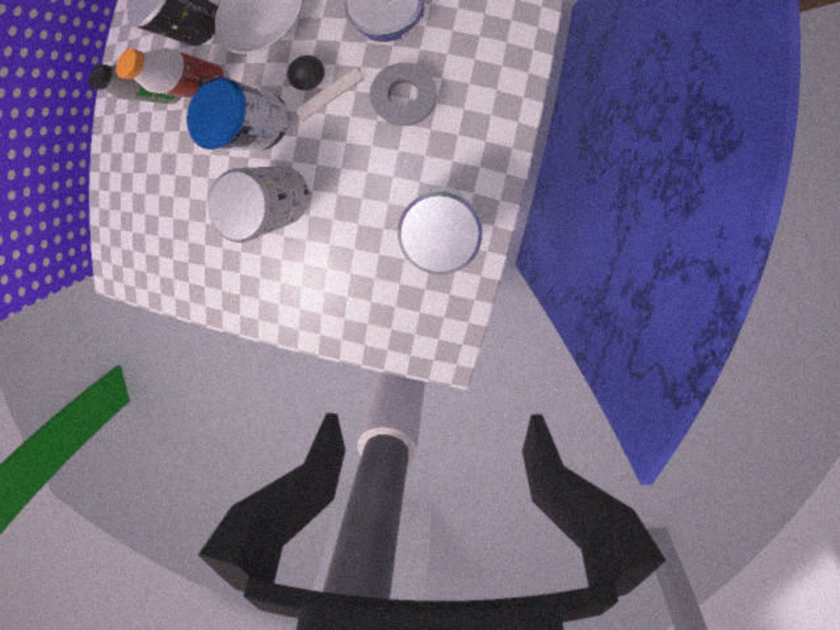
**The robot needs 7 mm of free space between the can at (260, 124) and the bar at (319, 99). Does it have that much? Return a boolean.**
true

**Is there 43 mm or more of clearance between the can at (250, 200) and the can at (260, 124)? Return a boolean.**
false

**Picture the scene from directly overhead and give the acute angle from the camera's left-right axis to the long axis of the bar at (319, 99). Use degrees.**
31 degrees

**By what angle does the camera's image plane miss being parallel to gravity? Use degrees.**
67 degrees

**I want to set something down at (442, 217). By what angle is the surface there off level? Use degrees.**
0 degrees

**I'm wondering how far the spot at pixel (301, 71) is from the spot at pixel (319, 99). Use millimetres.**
45 mm

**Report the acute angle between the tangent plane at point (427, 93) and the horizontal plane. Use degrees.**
1 degree

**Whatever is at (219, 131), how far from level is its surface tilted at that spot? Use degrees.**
1 degree

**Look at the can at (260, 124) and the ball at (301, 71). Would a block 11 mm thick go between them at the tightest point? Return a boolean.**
true

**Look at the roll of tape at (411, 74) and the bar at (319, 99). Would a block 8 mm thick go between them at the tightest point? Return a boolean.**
true

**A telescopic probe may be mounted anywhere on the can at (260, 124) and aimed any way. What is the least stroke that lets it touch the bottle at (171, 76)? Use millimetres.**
38 mm

